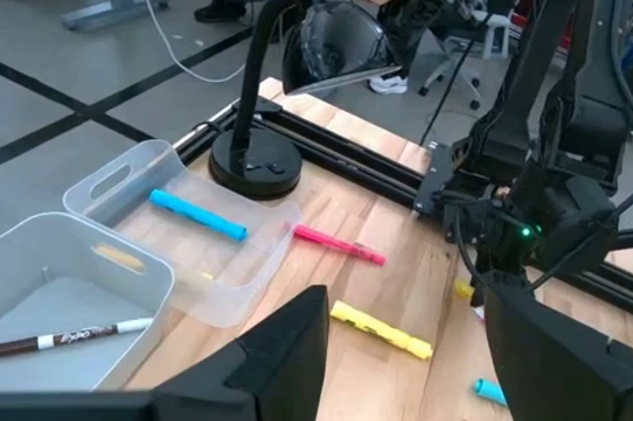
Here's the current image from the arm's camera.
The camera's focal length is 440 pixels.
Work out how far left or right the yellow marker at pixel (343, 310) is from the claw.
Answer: Left by 4.1 cm.
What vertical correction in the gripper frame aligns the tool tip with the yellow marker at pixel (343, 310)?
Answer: Down by 19.6 cm.
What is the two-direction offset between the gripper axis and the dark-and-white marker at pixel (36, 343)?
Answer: Left by 29.4 cm, down by 16.1 cm.
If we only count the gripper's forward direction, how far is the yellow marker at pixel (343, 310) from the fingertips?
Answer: 33.6 cm.
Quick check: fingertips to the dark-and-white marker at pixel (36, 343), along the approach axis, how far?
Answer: 21.9 cm.
